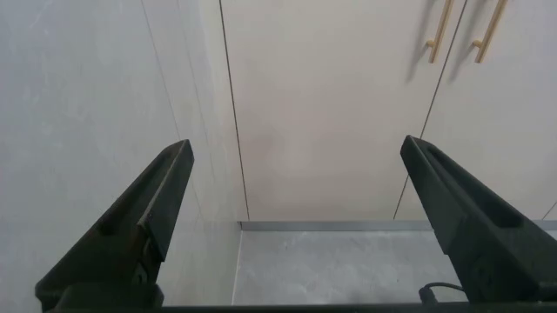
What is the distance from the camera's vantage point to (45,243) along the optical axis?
0.159 meters

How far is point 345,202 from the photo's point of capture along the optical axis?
0.743 m

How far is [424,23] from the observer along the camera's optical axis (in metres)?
0.464

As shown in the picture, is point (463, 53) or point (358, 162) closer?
point (463, 53)

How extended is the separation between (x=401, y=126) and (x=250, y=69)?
33.4 centimetres

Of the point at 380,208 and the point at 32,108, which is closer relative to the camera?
the point at 32,108

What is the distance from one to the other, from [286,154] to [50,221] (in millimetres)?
504

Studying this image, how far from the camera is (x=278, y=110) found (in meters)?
0.573

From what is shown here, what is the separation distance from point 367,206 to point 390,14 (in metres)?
0.471

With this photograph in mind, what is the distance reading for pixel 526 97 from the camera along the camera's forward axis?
569mm

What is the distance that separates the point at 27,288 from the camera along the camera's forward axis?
148 mm

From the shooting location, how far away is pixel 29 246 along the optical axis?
0.489 feet

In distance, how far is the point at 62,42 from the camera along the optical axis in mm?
172

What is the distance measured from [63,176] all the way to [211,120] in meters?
0.359

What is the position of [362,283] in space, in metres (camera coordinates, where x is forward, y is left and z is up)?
(0.756, -0.229, -0.331)

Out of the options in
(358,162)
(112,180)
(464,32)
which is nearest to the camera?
(112,180)

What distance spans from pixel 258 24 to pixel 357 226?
0.661 m

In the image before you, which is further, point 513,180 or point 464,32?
point 513,180

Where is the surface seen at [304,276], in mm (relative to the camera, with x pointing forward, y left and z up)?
(769, -73, -317)

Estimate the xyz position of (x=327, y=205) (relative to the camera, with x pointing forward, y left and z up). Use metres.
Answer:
(0.750, -0.133, -0.119)

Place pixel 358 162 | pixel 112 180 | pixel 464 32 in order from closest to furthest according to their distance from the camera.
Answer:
1. pixel 112 180
2. pixel 464 32
3. pixel 358 162

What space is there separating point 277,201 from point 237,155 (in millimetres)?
176

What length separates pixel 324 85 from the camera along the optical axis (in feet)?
1.767
